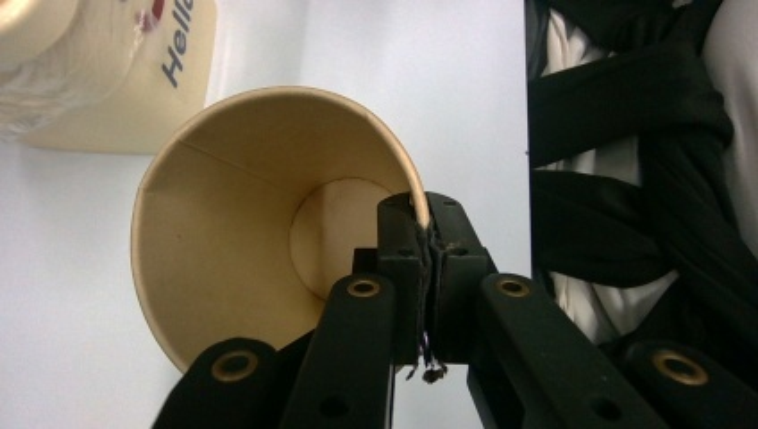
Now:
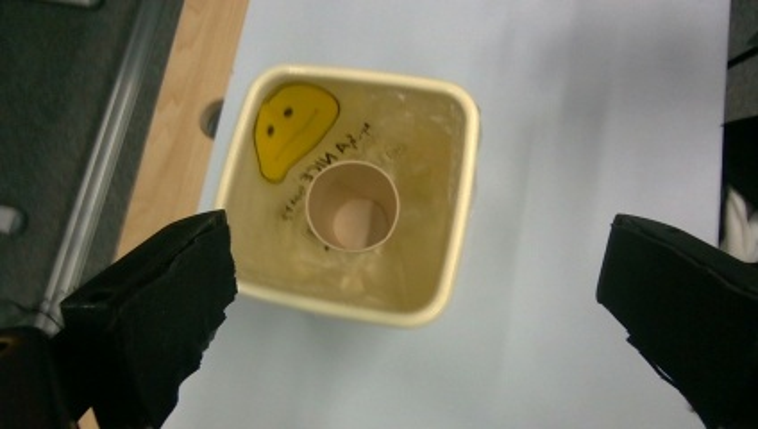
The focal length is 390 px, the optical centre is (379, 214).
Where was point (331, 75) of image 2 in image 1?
out of view
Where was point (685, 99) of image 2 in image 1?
out of view
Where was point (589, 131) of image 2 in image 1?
out of view
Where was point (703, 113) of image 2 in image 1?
out of view
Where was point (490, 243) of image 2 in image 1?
[268, 74]
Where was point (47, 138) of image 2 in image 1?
out of view
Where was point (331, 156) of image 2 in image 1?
out of view
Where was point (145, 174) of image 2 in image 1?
out of view
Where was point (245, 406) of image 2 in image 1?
out of view
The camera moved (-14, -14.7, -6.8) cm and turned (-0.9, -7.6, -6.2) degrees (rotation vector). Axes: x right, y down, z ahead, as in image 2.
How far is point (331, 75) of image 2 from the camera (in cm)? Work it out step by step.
Match in image 1: out of view, so can't triangulate
Depth by eye ≈ 25.9 cm
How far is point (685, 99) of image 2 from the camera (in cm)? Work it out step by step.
Match in image 1: out of view, so can't triangulate
Depth by eye ≈ 37.2 cm
